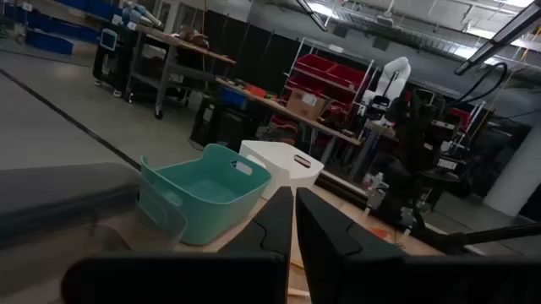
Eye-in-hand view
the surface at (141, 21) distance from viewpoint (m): 3.546
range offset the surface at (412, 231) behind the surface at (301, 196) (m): 0.588
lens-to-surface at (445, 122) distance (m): 0.542
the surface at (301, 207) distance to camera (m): 0.092
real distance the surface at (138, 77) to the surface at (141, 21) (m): 0.717
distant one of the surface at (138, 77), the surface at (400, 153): surface at (138, 77)
